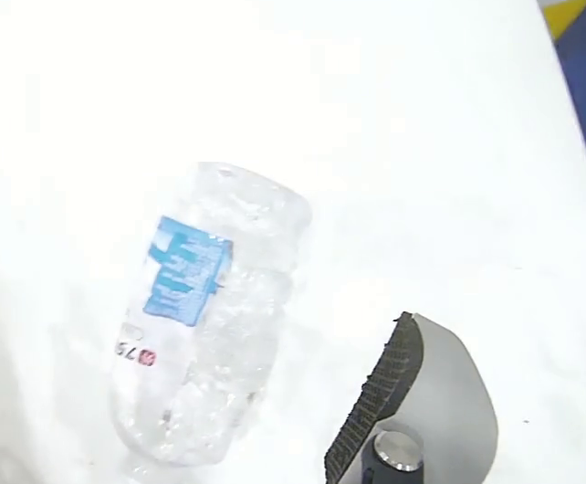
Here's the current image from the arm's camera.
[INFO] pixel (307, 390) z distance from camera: 23.8 centimetres
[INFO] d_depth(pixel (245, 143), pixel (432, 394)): 17.0 centimetres
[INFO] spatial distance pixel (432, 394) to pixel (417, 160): 18.1 centimetres
